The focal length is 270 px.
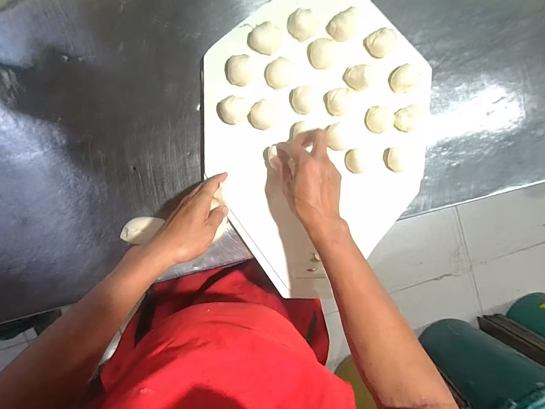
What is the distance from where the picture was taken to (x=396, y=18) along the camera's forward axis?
1.683 ft

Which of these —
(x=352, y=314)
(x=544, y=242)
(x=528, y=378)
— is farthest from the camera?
(x=544, y=242)

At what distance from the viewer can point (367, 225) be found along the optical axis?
0.526 m

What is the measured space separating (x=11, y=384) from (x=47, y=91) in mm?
456

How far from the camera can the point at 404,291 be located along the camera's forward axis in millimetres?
1469

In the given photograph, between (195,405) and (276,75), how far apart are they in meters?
0.465

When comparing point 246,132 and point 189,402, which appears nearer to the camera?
point 189,402

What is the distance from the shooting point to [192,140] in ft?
1.625

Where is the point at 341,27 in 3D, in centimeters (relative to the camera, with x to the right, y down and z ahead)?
(11.3, -29.3, 46.2)

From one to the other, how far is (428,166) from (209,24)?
1.590 ft

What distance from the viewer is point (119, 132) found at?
18.91 inches

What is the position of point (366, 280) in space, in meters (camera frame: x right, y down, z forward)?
(0.123, 0.100, 0.366)

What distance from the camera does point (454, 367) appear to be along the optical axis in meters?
1.083

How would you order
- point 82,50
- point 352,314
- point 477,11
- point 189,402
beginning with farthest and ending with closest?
point 477,11 > point 82,50 > point 352,314 > point 189,402

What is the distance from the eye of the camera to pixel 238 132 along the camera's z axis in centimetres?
48.3

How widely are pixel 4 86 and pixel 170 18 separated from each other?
31.6 centimetres

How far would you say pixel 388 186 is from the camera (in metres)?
0.517

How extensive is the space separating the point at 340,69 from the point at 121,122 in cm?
40.2

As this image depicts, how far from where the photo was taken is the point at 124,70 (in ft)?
1.561

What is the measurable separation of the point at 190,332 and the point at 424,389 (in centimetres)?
26.9

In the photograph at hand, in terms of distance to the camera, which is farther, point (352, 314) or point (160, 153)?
point (160, 153)

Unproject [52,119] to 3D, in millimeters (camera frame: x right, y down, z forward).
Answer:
(-398, -153, 474)

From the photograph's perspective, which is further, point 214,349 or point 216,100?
point 216,100
